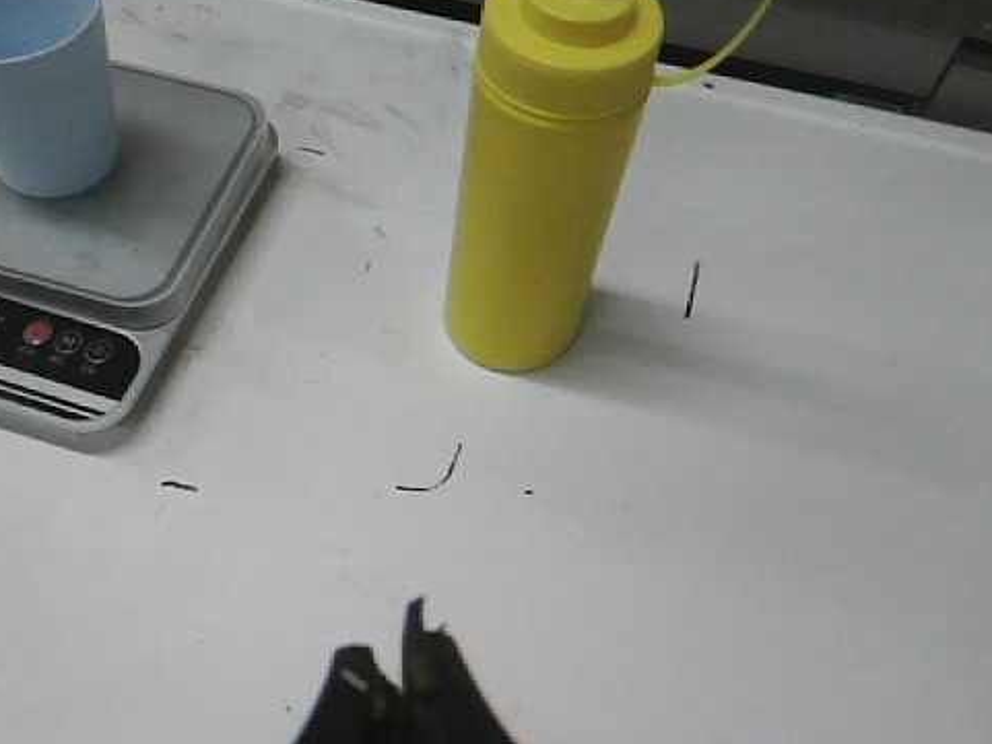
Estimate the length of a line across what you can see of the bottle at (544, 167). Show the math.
Physical size ≈ 5.8 cm
Edges: (465, 154), (622, 180)
Size in pixels = √((622 − 465)² + (180 − 154)²) = 159 px
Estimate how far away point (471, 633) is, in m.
0.40
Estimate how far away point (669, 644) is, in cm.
39.6
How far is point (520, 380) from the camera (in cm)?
46.3
